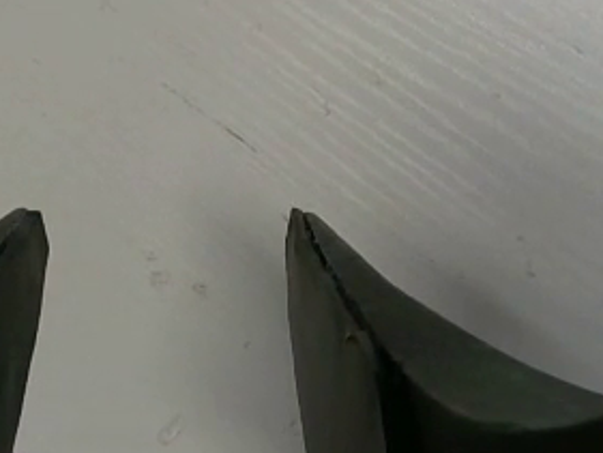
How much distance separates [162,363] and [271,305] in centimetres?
4.7

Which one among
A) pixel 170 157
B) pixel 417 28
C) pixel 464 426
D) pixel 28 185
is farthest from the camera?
pixel 28 185

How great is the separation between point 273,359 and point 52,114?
0.110 metres

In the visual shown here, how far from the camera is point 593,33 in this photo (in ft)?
0.711

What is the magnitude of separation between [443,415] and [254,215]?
0.640 feet

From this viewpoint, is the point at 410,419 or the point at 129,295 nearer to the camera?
the point at 410,419

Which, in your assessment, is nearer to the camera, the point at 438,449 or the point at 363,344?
the point at 438,449

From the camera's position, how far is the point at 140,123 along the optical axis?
267mm

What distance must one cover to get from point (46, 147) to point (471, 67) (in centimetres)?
14.4

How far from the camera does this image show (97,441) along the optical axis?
30.0 centimetres

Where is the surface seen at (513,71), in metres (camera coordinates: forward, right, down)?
(0.225, 0.055, -0.041)

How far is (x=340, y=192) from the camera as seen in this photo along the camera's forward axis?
0.249 meters

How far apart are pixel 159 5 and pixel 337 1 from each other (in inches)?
2.29

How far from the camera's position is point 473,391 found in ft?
0.256

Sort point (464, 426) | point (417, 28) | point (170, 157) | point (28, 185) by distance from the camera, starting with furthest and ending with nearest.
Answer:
point (28, 185), point (170, 157), point (417, 28), point (464, 426)

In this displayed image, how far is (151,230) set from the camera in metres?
0.274

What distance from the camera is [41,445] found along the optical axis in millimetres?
310

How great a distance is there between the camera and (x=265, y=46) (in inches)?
9.72

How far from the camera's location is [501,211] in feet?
0.769

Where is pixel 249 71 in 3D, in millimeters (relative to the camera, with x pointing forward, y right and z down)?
(250, -16, -47)

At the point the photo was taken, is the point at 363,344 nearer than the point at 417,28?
Yes

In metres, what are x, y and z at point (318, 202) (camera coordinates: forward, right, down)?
(0.252, 0.005, -0.007)

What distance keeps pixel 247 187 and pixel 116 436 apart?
4.13 inches
